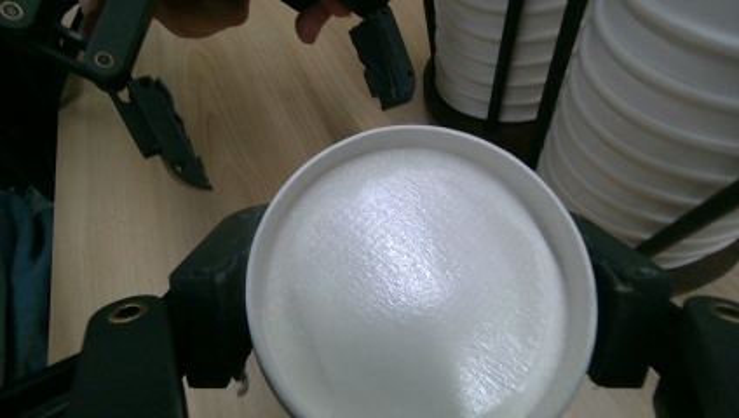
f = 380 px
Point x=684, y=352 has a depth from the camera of 6 centimeters.
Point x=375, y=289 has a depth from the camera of 7 centimeters.
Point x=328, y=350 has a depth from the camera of 7 centimeters.
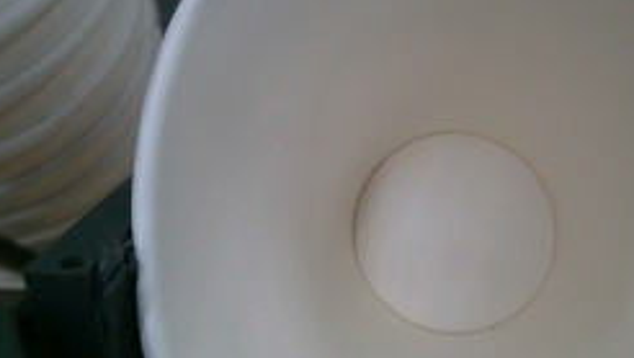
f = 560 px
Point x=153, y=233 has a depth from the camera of 7 centimeters.
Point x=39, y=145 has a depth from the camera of 12 centimeters.
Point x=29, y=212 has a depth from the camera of 14 centimeters.
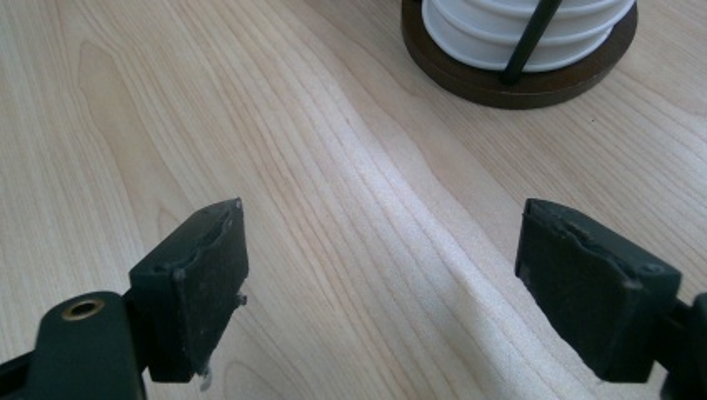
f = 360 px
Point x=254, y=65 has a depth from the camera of 19 centimeters.
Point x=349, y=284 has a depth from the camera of 14 centimeters.
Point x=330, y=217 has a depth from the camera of 15 centimeters.
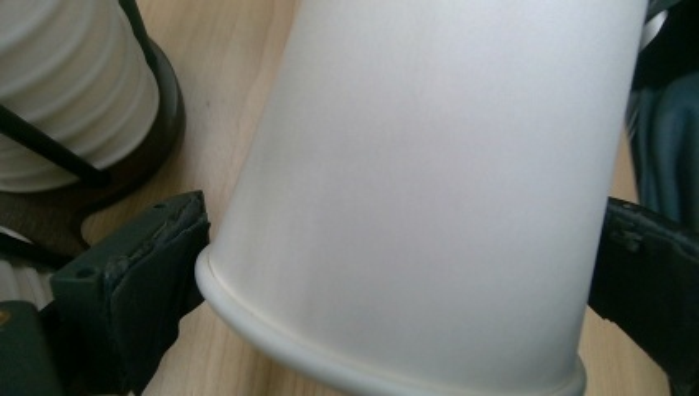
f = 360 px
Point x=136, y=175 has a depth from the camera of 16 centimeters.
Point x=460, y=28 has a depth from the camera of 5 centimeters.
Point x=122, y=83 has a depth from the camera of 14 centimeters.
